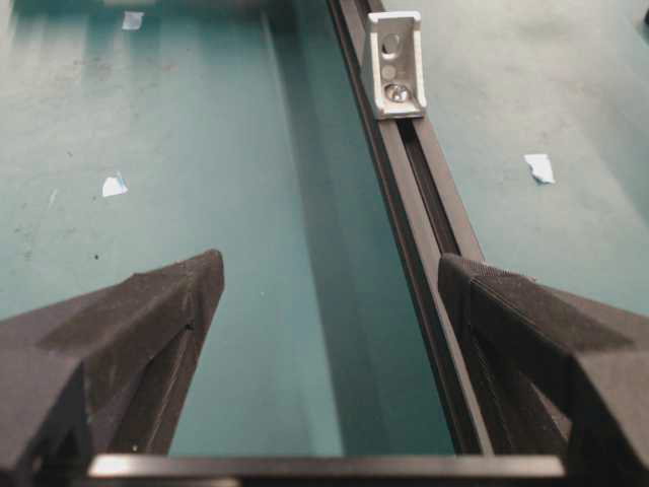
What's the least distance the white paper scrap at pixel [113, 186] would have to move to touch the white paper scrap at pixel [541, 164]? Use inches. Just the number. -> 6.6
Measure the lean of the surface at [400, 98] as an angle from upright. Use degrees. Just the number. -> 84
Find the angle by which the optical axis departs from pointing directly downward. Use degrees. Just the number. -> 41
